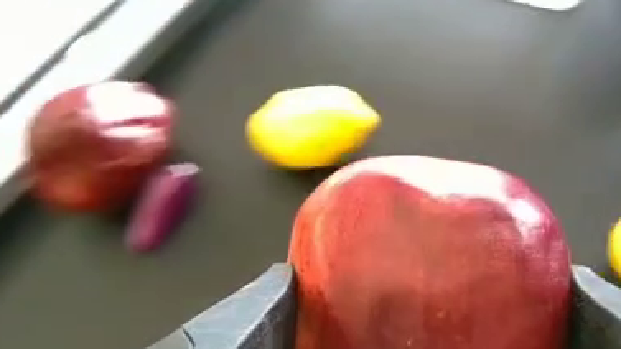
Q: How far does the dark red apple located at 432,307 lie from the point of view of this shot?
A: around 3.3 inches
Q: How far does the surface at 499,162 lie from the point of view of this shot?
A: around 13.1 inches
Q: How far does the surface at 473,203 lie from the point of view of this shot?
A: around 3.6 inches
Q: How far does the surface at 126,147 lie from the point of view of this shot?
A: around 12.5 inches
